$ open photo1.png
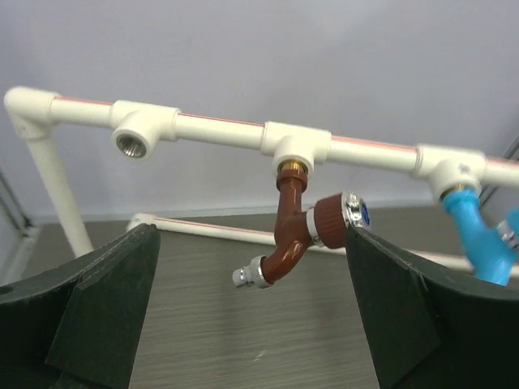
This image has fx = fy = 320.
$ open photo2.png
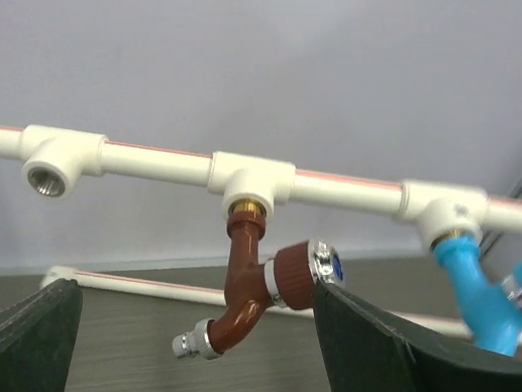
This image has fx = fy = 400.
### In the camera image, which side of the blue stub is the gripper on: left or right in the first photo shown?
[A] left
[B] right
[A]

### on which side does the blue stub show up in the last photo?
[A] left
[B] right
[B]

